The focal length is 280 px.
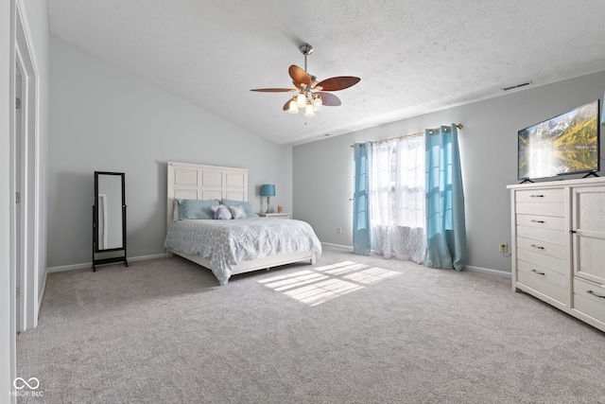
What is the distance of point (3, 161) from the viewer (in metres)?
1.04

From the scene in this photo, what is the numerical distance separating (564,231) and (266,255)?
9.67ft

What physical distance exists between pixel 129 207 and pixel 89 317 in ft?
8.38

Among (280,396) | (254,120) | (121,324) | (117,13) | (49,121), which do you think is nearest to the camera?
(280,396)

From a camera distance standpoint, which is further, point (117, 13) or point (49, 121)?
point (49, 121)

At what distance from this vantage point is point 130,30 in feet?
11.3

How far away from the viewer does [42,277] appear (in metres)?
2.98

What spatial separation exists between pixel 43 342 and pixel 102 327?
33 centimetres

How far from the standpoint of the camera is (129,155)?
14.6 ft

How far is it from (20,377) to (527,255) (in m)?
3.98

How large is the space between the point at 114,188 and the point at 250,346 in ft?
11.9

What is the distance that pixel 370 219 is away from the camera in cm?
492

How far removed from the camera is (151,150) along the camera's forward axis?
15.3ft

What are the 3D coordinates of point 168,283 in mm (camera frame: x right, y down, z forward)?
(-1588, 965, 3275)

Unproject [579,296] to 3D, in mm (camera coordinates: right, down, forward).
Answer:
(2137, 728, 2125)

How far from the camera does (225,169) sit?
545 centimetres

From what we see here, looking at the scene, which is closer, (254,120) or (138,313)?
(138,313)

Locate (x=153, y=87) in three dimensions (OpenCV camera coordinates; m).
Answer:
(-2.54, -1.95, 4.70)

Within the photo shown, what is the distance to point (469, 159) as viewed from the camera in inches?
151

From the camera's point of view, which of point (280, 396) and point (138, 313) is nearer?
point (280, 396)

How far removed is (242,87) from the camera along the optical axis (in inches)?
167

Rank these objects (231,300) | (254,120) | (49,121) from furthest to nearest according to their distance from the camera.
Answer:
(254,120), (49,121), (231,300)

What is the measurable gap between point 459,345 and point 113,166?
16.2 ft
